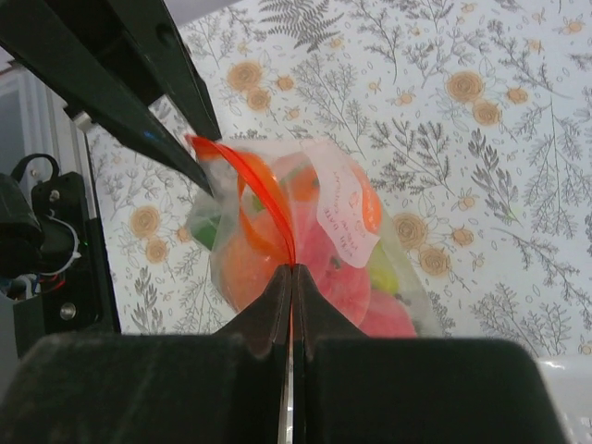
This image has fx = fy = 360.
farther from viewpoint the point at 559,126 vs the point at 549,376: point at 559,126
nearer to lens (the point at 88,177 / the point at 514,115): point at 514,115
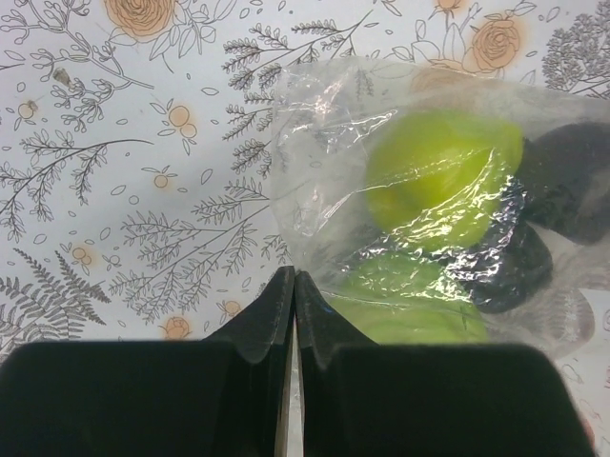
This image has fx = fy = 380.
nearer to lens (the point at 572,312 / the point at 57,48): point at 57,48
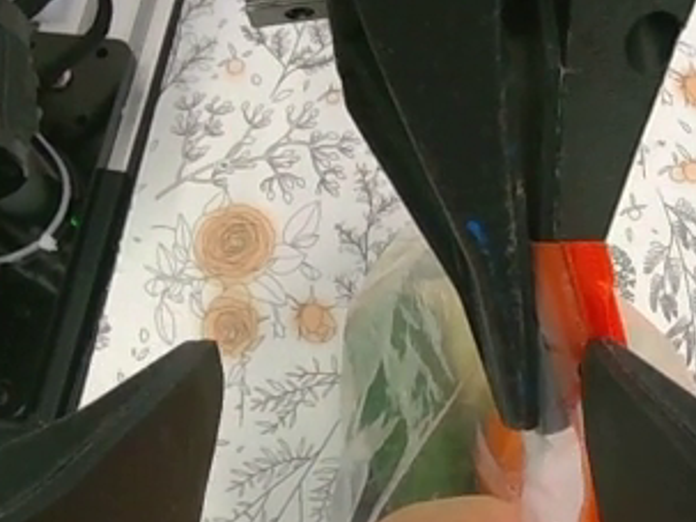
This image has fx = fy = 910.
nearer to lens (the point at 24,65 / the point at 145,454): point at 145,454
